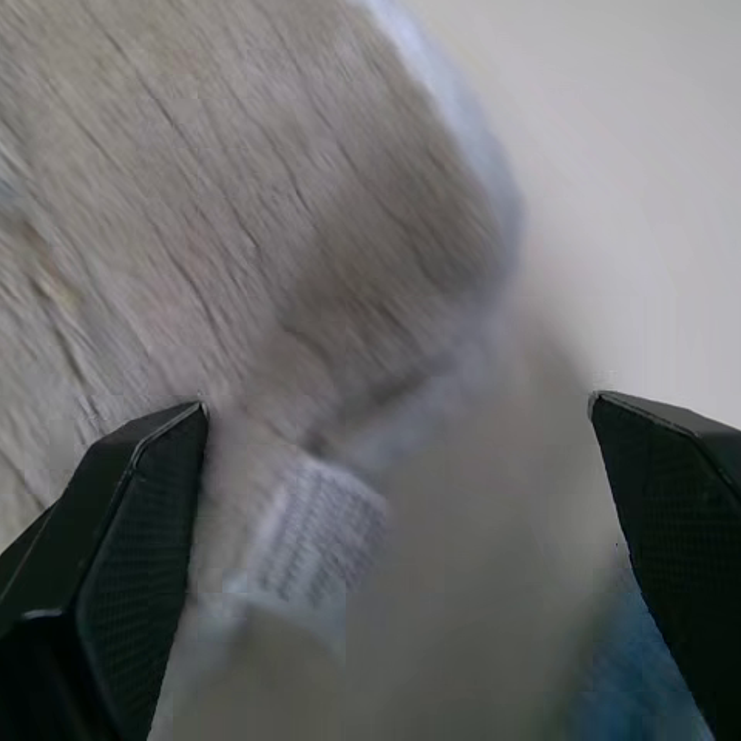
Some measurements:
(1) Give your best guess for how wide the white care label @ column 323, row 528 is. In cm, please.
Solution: 1.8cm
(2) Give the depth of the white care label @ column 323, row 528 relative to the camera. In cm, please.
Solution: About 9.4cm from the camera.
